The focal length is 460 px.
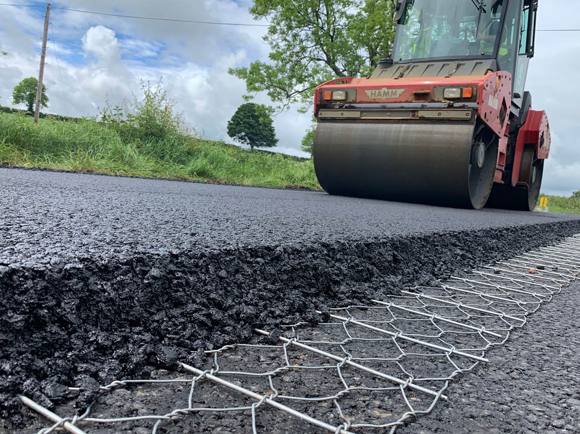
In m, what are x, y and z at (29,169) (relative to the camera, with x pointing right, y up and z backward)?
(-2.94, 0.53, -5.14)

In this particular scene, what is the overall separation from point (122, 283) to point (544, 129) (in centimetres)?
773

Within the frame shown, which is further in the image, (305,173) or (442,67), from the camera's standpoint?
(305,173)

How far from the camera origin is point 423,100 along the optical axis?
5.22m

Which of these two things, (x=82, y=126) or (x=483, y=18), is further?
(x=82, y=126)

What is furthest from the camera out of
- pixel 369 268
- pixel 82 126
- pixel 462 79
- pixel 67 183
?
pixel 82 126

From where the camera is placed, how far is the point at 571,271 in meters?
3.14

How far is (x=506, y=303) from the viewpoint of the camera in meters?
2.12

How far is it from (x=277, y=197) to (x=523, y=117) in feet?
15.0

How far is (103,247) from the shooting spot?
4.63ft

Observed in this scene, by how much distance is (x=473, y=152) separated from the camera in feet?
17.4

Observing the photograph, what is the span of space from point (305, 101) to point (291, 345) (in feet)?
43.3

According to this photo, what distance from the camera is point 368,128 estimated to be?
5568mm

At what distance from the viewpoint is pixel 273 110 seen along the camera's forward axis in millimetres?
14049

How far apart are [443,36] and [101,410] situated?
20.8 feet

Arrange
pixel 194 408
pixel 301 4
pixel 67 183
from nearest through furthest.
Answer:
pixel 194 408 → pixel 67 183 → pixel 301 4

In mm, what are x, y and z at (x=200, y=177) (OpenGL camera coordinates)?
(-1677, 749, -8632)

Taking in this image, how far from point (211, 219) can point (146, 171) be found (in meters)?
5.38

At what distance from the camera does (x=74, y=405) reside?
96 centimetres

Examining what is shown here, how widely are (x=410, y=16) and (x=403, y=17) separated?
4.7 inches

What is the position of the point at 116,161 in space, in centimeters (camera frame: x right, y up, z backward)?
(-289, 93, -763)

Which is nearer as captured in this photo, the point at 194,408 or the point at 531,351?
the point at 194,408

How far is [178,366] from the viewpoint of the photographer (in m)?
1.19
